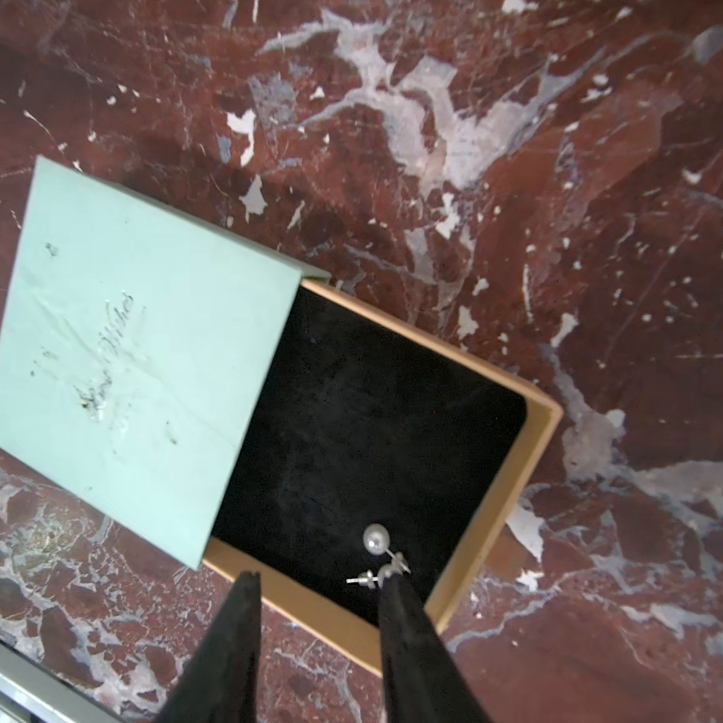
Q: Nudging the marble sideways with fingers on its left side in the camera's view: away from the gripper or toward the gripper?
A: away from the gripper
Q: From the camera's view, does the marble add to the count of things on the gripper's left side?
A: no
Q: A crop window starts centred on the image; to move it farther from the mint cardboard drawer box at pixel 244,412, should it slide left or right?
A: right
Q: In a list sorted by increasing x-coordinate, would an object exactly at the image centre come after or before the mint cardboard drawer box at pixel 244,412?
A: after
